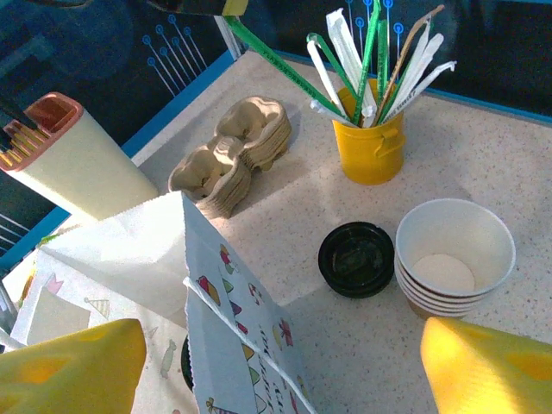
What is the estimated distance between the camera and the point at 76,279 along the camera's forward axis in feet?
0.810

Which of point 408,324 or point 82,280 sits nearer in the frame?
point 82,280

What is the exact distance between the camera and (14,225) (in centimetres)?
67.2

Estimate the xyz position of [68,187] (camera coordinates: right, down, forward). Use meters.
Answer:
(-0.302, -0.033, 0.484)

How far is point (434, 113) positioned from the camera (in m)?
0.533

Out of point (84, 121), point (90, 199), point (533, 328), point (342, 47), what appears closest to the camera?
point (533, 328)

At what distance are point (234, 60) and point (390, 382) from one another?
0.784 metres

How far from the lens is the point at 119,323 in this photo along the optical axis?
8.6cm

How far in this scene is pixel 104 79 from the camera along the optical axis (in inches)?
26.65

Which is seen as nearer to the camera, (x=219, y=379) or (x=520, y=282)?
(x=219, y=379)

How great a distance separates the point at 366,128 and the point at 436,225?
0.489 ft

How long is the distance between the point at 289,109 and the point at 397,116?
0.276 metres

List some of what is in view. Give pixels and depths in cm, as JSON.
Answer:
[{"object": "open white paper bag", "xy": [138, 250], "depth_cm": 24.8}]

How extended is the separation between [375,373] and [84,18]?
2.425 feet

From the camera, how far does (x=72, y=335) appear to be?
0.263ft

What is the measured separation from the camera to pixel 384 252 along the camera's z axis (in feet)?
1.280

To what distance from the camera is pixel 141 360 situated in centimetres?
9.2

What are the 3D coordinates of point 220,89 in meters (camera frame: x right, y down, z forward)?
(-0.126, -0.269, 0.748)
